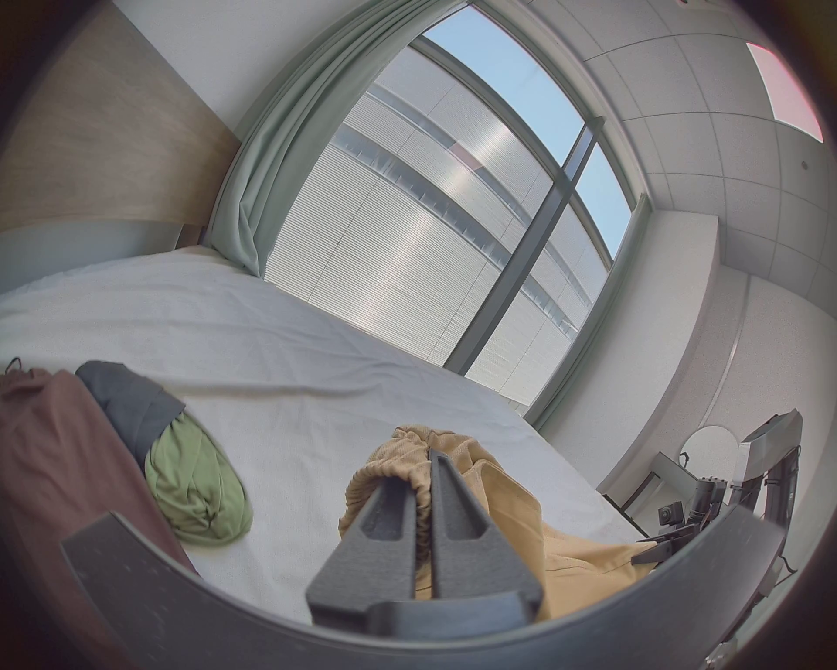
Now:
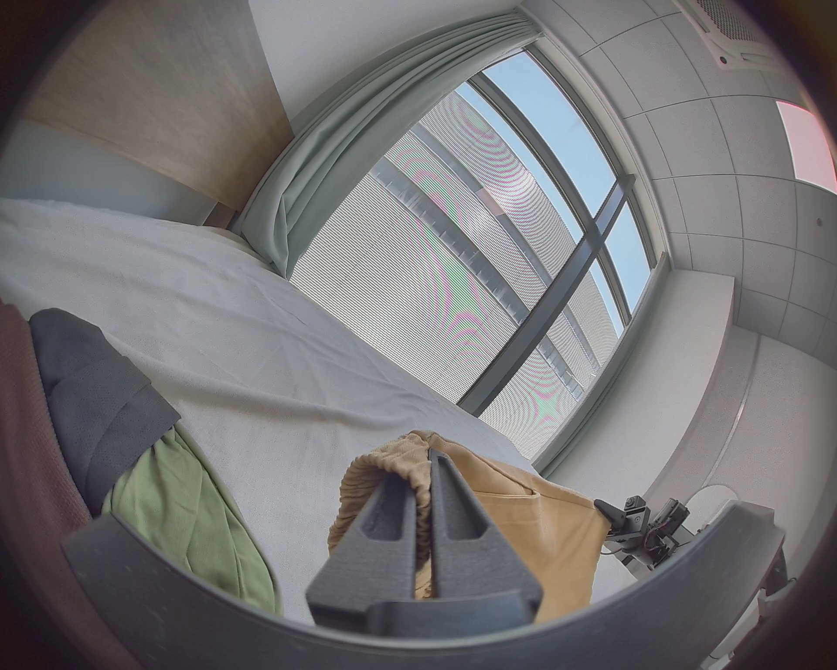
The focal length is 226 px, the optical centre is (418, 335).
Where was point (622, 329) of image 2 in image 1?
[604, 273]
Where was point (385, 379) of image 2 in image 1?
[360, 351]
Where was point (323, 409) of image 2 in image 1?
[293, 386]
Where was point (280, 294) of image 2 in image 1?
[256, 294]
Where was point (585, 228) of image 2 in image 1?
[553, 175]
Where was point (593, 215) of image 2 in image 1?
[560, 161]
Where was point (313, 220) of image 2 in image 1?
[273, 218]
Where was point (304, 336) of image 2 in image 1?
[278, 328]
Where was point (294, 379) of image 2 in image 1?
[268, 366]
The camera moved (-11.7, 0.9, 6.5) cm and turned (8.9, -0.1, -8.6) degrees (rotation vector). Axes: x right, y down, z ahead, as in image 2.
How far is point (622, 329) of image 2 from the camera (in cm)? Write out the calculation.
Match in image 1: (604, 273)
Lens distortion: too large to triangulate
Depth by eye ≈ 182.4 cm
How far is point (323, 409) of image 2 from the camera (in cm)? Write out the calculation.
Match in image 1: (293, 386)
Lens distortion: too large to triangulate
Depth by eye ≈ 32.2 cm
